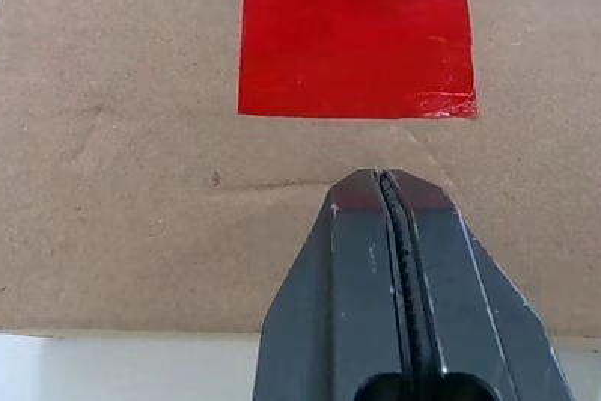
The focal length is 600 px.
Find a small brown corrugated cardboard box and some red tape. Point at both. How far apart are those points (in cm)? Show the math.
Small brown corrugated cardboard box: at (103, 195), depth ≈ 10.4 cm
Red tape: at (357, 32), depth ≈ 11.8 cm
Difference in the image plane ≈ 5.4 cm
Depth difference = 11.8 − 10.4 = 1.4 cm
Straight-line distance = √(difference in the image plane² + depth difference²) = √(5.4² + 1.4²) = 5.6 cm
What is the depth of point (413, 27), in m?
0.119
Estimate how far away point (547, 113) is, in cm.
11.4
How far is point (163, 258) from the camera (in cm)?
10.0
